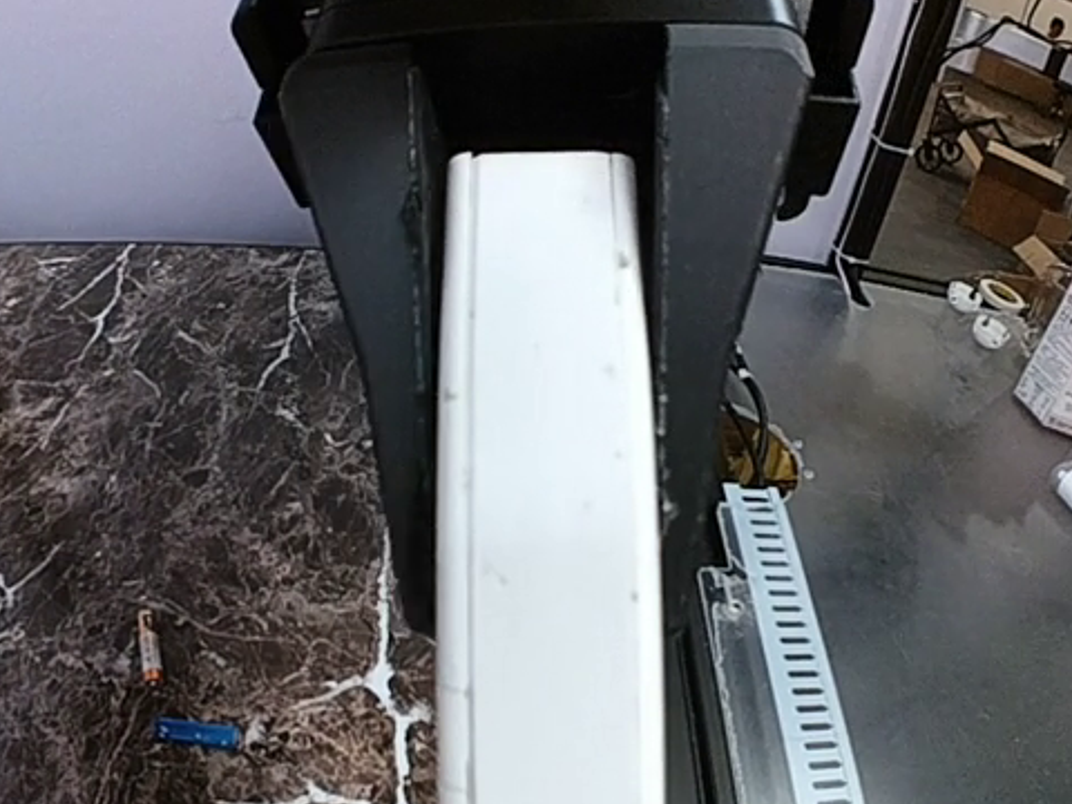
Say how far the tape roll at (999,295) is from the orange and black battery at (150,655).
The Euclidean distance from the tape roll at (999,295) to the orange and black battery at (150,655) measures 90.4 centimetres.
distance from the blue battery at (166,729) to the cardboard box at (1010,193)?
Measured in 3D, the distance from the blue battery at (166,729) to the cardboard box at (1010,193) is 387.4 centimetres.
